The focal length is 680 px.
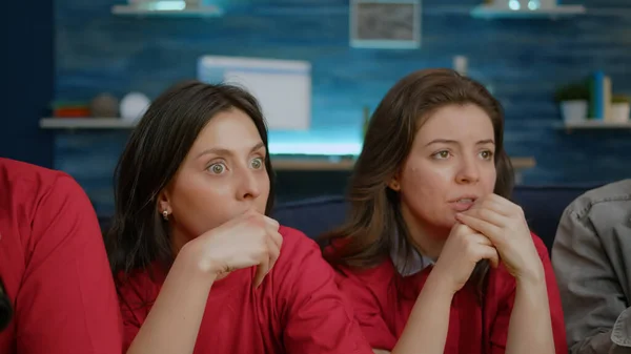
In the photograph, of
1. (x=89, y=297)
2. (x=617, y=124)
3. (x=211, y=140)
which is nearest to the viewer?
(x=89, y=297)

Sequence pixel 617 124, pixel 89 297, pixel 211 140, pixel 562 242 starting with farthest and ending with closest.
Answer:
pixel 617 124, pixel 562 242, pixel 211 140, pixel 89 297

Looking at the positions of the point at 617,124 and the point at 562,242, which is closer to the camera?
the point at 562,242

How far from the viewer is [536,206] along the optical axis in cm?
177

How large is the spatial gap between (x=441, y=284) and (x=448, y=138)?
0.33 metres

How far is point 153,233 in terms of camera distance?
1.36 meters

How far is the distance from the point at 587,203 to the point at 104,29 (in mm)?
4497

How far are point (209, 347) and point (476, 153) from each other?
26.3 inches

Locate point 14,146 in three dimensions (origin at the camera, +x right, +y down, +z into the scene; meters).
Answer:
(-1.92, -0.19, 4.34)

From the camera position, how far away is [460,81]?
1.52 metres

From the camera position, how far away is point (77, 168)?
527cm

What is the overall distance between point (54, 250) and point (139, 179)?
346mm

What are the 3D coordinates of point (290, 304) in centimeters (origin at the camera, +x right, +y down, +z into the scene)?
(-4, 23, 123)

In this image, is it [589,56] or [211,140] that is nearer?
[211,140]

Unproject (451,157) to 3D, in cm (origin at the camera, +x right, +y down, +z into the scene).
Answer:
(28, -4, 142)

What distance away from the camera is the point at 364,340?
1.18 metres

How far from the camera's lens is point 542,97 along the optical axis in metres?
5.21

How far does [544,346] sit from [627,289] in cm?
27

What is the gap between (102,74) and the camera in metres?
5.24

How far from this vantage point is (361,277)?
1.47 metres

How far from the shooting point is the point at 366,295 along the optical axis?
1.44 m

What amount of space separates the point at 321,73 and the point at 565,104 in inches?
72.0
